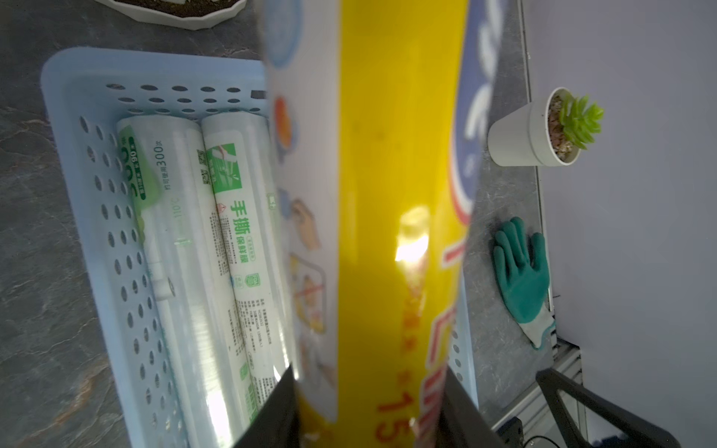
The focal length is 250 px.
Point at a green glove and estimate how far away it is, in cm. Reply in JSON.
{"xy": [524, 276], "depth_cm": 38.9}
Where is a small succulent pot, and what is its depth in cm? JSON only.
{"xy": [524, 134], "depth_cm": 32.3}
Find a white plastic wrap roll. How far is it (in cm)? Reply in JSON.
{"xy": [160, 142], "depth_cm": 16.4}
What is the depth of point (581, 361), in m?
0.520
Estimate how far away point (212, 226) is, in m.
0.182
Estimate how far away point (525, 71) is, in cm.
43.1
